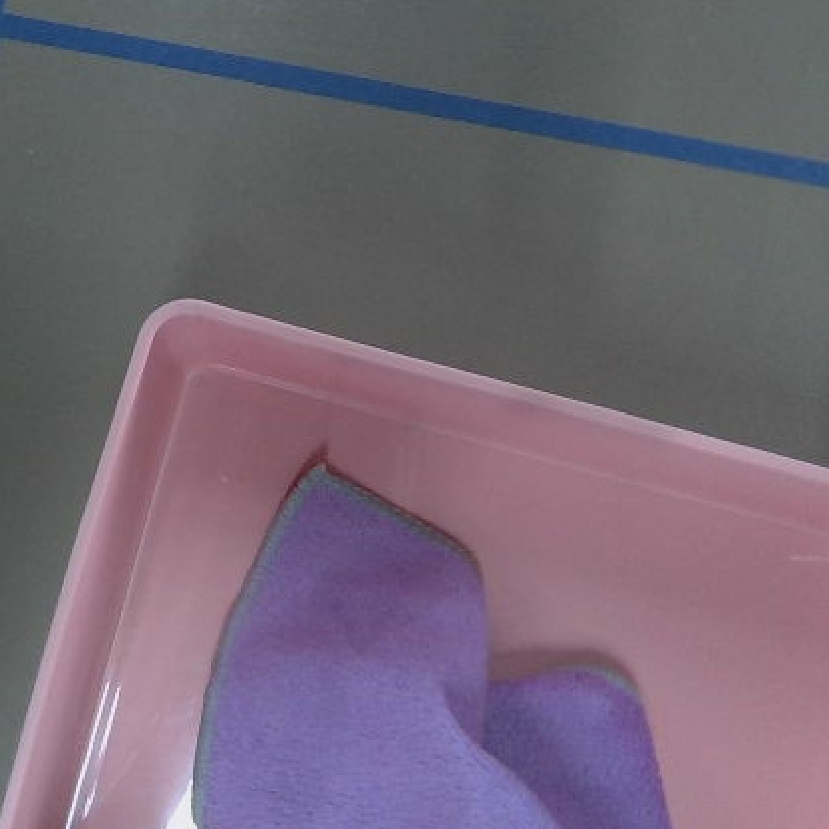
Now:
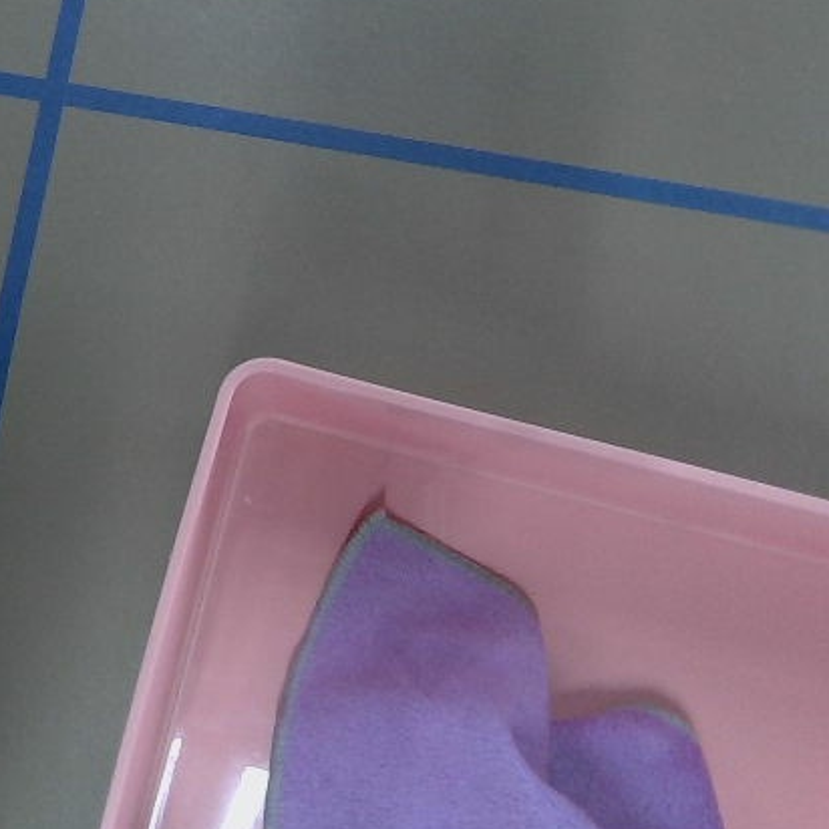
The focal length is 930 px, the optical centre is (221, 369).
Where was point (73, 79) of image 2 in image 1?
[7, 9]
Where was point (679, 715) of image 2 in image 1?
[622, 676]
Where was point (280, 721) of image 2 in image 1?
[213, 679]
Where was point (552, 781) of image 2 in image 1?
[489, 742]
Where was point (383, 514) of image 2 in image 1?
[323, 468]
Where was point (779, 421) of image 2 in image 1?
[735, 377]
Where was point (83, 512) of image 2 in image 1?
[14, 464]
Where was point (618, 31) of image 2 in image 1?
out of view
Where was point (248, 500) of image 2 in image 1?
[185, 453]
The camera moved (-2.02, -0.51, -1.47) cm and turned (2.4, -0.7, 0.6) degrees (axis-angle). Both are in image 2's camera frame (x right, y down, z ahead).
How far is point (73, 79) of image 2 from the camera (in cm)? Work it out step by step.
In image 1: (7, 9)
Lens distortion: small
Without the rotation = (7, 9) rotated by (-2.4, 0.7, -0.6) degrees = (19, 56)
Shift in x = 19 − 73 = -54 px
Pixels from centre = 19 − 221 = -202 px
Depth = (focal length × move right − pixels from centre × move ahead) ÷ shift = (930 × (-2.02) − (-202) × (-1.47)) ÷ (-54) = (-1878.6 − 296.94) ÷ (-54) = -2175.54 ÷ (-54) = 40.3 cm
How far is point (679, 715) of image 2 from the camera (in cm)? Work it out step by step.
In image 1: (622, 676)
Lens distortion: small
Without the rotation = (622, 676) rotated by (-2.4, 0.7, -0.6) degrees = (645, 717)
Shift in x = 645 − 679 = -34 px
Pixels from centre = 645 − 221 = 424 px
Depth = (focal length × move right − pixels from centre × move ahead) ÷ shift = (930 × (-2.02) − 424 × (-1.47)) ÷ (-34) = (-1878.6 − (-623.28)) ÷ (-34) = -1255.32 ÷ (-34) = 36.9 cm
